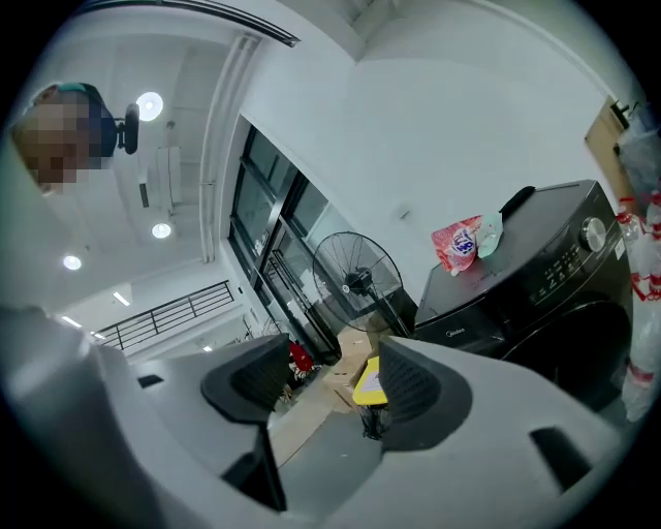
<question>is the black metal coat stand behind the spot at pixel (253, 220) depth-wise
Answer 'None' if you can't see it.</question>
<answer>None</answer>
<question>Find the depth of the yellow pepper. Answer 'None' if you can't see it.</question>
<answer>None</answer>
